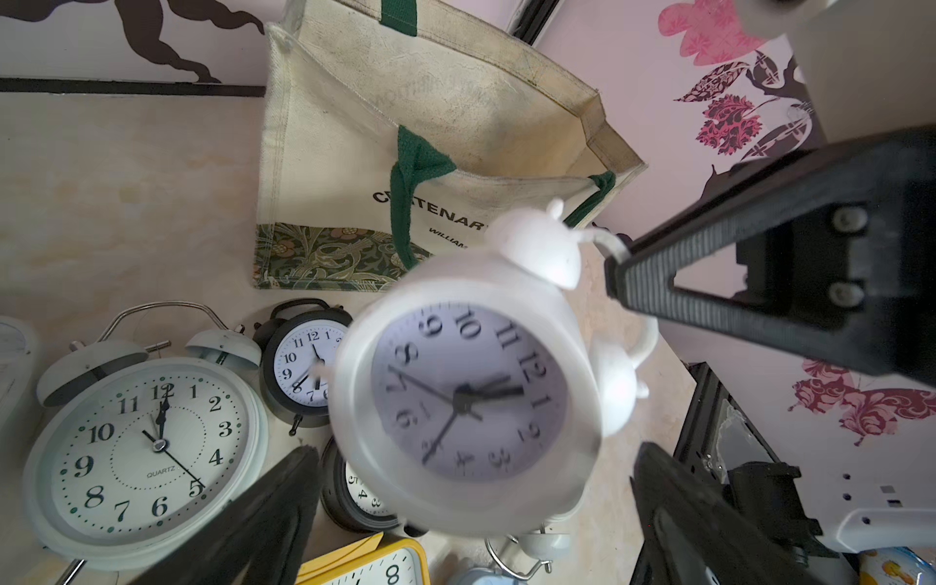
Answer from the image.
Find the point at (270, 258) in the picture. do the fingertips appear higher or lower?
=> lower
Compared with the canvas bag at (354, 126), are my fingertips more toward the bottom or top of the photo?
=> bottom
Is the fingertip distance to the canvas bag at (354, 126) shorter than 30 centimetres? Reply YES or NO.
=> YES
